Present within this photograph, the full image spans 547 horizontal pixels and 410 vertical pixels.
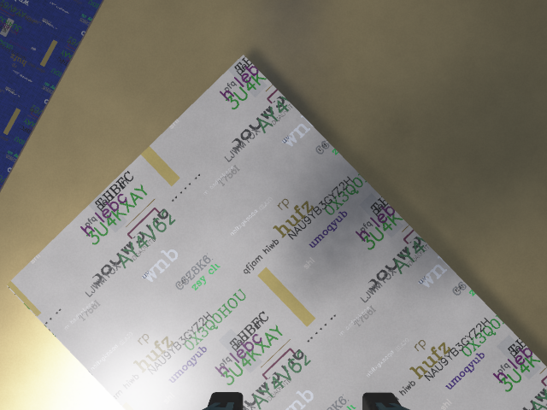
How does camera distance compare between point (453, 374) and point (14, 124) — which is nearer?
point (453, 374)

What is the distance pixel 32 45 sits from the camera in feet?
3.501

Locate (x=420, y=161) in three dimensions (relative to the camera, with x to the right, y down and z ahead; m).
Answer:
(0.075, -0.022, 0.216)

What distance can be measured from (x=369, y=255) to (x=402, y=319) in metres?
0.035

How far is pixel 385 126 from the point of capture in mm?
217

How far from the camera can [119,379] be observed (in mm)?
207

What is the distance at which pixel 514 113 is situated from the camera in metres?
0.216

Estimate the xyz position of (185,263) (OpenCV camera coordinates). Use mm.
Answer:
(-44, 29, 207)

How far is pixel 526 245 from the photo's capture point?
0.707 feet

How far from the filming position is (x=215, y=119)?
207 millimetres

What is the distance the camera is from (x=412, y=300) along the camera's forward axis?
205mm

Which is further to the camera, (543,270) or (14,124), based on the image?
(14,124)

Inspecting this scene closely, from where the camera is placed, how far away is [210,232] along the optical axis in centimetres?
20.7

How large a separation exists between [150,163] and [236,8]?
92 mm

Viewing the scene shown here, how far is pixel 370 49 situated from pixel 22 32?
1151 mm

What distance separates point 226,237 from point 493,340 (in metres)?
0.140

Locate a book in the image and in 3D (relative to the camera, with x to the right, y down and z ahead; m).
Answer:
(266, 278), at (-0.004, 0.036, 0.206)
